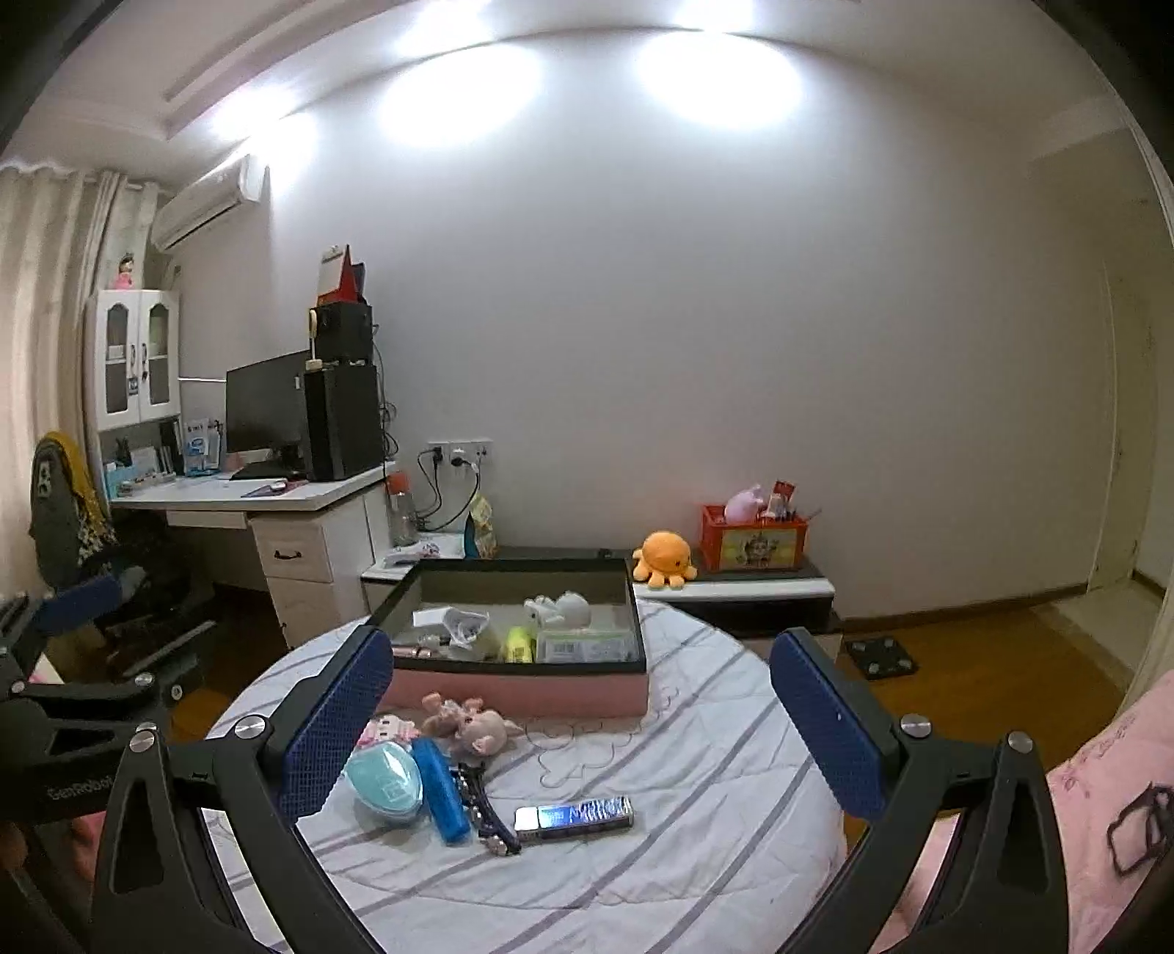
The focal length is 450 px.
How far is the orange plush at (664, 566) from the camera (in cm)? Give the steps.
Real span ≈ 17.2 cm
Edges: (664, 530), (664, 589)
Apparent span = 589 - 530 = 59 px
Distance = focal length · real span / apparent span = 450 · 17.2 / 59 = 131.2 cm
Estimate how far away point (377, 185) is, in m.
1.34
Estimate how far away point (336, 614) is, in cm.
119.7
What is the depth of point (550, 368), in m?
1.48
